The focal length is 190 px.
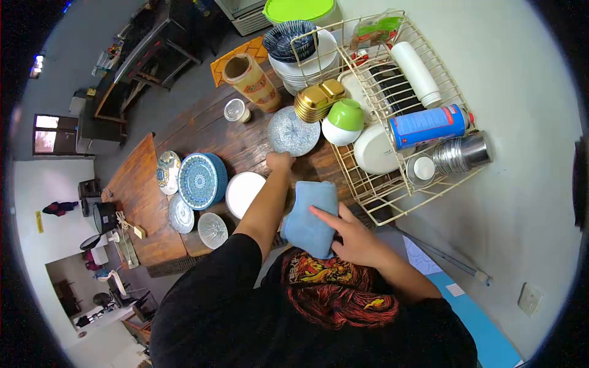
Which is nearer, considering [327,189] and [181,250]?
[327,189]

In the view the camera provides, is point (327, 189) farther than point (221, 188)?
No

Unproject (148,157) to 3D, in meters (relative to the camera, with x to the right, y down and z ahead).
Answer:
(-0.924, -0.156, 0.870)

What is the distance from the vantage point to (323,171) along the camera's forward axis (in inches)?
28.00

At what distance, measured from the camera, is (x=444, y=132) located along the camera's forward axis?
0.267 m

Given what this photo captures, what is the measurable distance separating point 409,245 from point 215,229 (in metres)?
1.497

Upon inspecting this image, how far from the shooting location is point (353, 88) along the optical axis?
0.504 meters

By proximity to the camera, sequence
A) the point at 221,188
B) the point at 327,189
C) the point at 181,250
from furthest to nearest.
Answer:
the point at 181,250, the point at 221,188, the point at 327,189

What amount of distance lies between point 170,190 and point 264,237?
0.740 m

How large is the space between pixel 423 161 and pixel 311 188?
233 mm

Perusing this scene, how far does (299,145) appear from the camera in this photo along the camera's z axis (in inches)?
27.74

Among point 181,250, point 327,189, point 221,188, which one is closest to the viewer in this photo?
point 327,189

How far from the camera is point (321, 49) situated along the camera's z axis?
0.449 meters

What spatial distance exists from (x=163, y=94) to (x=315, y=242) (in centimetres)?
257.2

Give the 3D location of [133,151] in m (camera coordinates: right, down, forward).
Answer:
(-1.121, -0.212, 0.886)

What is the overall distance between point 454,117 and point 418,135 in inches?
3.54

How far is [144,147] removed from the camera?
33.94 inches

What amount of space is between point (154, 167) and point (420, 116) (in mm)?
1238

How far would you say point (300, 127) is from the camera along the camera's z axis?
70.2 centimetres

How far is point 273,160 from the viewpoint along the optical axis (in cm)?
58.3

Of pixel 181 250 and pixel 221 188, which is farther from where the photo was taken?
pixel 181 250

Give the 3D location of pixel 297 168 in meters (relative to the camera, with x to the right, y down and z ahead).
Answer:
(-0.009, -0.056, 0.737)

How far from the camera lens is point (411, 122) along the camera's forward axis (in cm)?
28.6
